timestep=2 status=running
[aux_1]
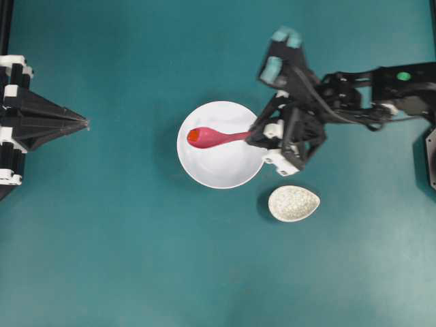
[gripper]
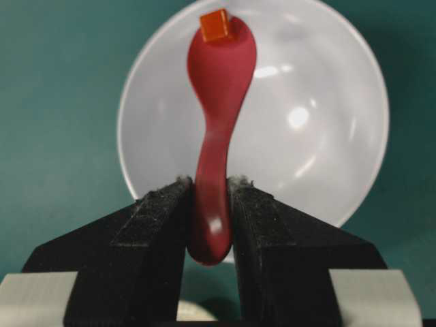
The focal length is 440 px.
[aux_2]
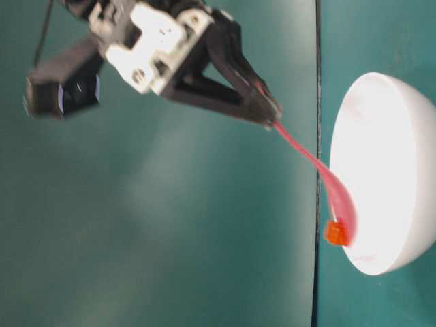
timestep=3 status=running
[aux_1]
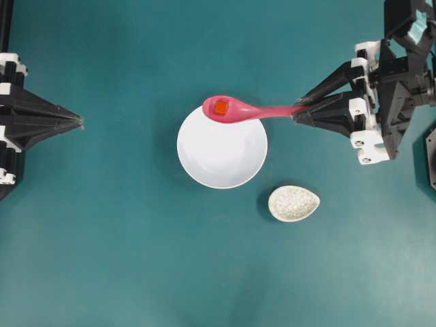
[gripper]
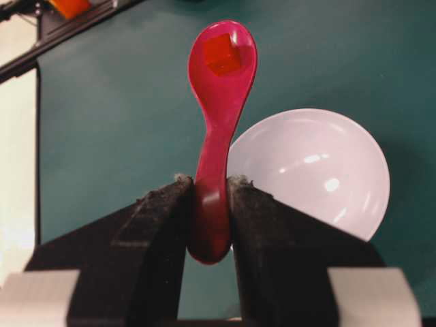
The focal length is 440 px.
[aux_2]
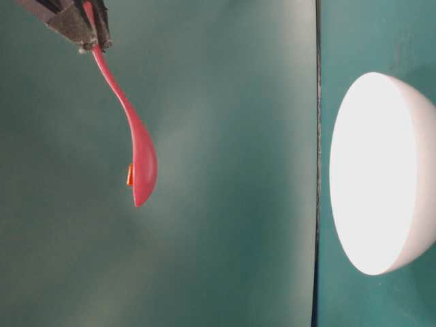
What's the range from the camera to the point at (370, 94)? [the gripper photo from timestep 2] 23.3 cm.
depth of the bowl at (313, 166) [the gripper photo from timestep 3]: 43.1 cm.
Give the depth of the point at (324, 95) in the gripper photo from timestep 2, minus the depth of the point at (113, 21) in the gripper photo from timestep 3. -41.4 cm.
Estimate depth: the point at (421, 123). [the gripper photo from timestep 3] 42.8 cm.
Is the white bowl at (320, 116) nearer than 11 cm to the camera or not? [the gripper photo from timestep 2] No.
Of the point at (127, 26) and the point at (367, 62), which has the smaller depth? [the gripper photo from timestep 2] The point at (367, 62).
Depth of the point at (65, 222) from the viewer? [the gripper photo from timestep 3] 54.5 cm.
